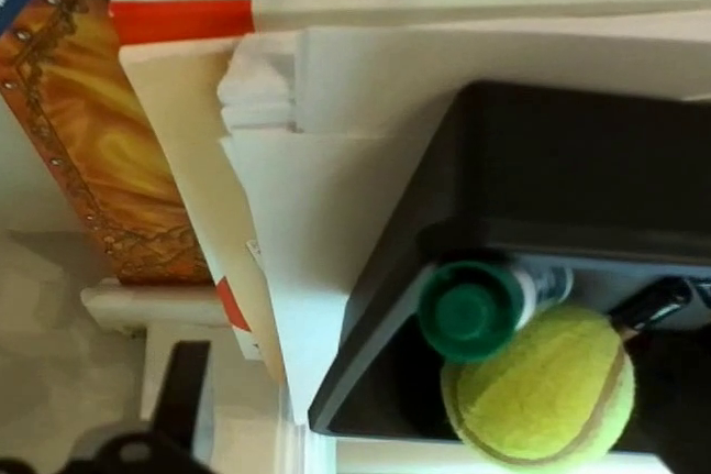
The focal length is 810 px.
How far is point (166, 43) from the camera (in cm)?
19.9
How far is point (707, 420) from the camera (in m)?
0.137
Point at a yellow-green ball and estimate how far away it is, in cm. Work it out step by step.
Location: (537, 404)
Endpoints: (466, 441), (626, 355)
Apparent size = sqrt((626 - 466)**2 + (441 - 355)**2) = 182 px
True size ~ 5.9 cm
Depth = focal length * true size / apparent size = 810 * 5.9 / 182 = 26.3 cm
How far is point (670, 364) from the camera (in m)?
0.149
